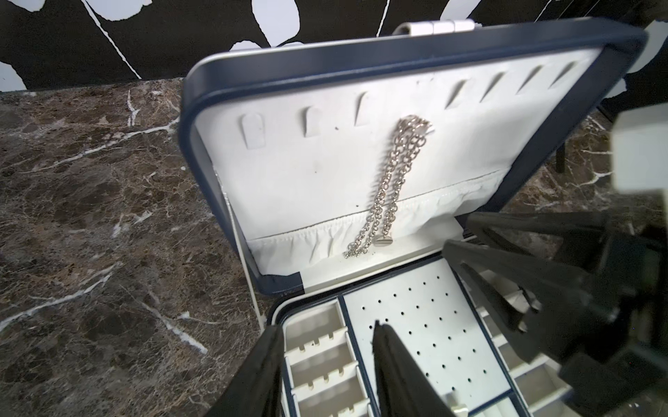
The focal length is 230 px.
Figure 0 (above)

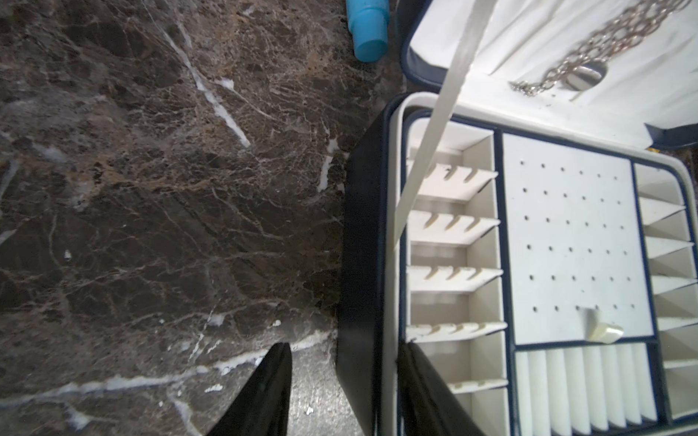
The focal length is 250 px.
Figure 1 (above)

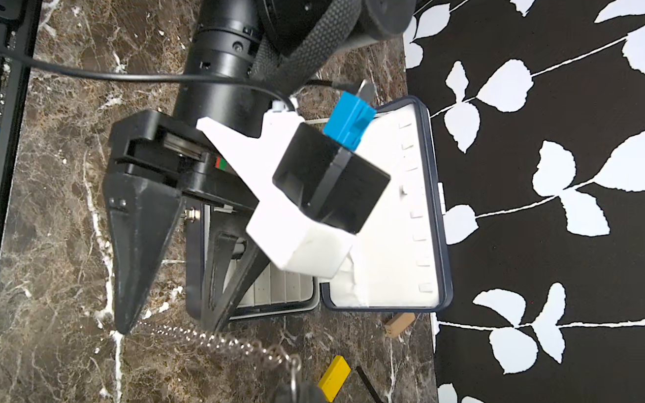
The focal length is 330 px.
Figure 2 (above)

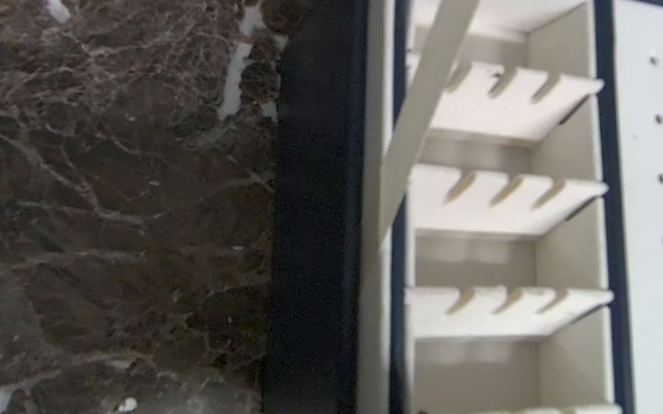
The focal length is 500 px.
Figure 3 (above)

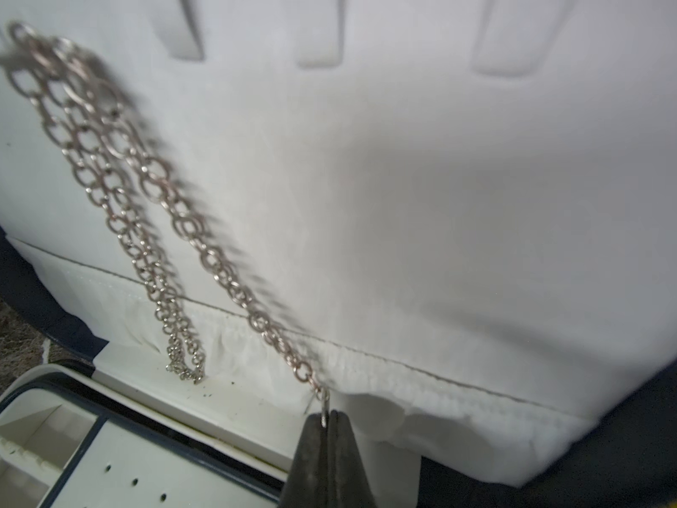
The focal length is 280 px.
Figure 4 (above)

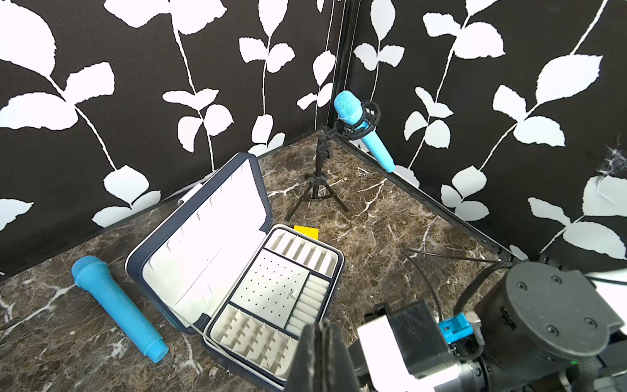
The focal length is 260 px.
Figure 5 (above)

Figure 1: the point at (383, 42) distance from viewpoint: 17.7cm
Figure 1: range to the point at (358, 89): 19.1cm
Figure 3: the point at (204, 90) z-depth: 15.7cm
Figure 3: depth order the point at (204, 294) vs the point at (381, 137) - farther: the point at (204, 294)
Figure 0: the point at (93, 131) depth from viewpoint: 32.4cm
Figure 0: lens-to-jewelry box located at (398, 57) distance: 9.6cm
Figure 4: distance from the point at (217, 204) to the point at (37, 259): 12.4cm
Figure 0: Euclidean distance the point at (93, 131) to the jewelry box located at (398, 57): 42.4cm
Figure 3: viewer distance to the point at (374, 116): 9.7cm
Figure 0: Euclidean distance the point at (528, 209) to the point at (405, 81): 35.1cm
